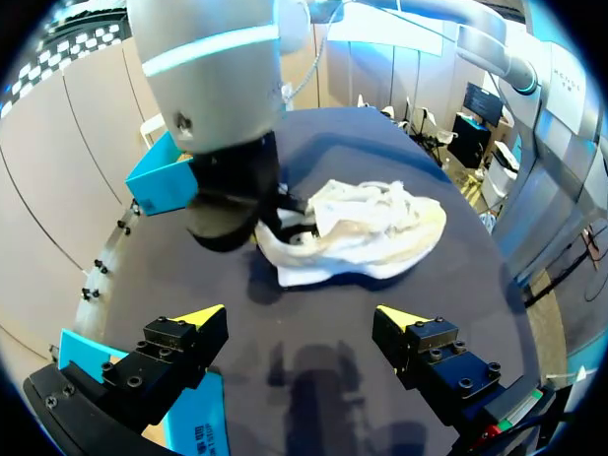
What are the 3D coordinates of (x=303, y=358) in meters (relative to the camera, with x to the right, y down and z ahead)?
(-0.001, 0.194, 0.269)

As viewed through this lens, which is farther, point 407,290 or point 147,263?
point 147,263

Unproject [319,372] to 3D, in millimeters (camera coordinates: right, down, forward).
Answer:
(24, 212, 252)

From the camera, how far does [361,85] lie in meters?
1.73

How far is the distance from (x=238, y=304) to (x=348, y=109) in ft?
3.33

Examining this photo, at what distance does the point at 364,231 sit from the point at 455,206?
1.330 ft

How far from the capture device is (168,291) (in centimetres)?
34.7

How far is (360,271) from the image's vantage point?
0.29 meters

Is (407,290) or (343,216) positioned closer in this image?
(343,216)

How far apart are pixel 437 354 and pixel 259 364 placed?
11.31 inches

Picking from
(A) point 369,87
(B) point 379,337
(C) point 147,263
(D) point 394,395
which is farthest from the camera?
(A) point 369,87

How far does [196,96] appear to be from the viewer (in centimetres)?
8.9

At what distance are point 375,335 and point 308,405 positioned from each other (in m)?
0.22

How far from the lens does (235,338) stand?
291 mm

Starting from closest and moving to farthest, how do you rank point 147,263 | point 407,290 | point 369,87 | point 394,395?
point 394,395 < point 407,290 < point 147,263 < point 369,87

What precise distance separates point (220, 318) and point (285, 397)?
23.7cm

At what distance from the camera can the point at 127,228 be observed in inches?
62.17

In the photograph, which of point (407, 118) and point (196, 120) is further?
point (407, 118)

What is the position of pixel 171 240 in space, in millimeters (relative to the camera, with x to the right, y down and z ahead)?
(-321, 30, 434)

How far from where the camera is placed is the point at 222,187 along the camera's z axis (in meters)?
0.17

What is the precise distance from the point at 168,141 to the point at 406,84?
2.29m

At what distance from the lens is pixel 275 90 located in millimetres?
122

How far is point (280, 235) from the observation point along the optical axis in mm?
279
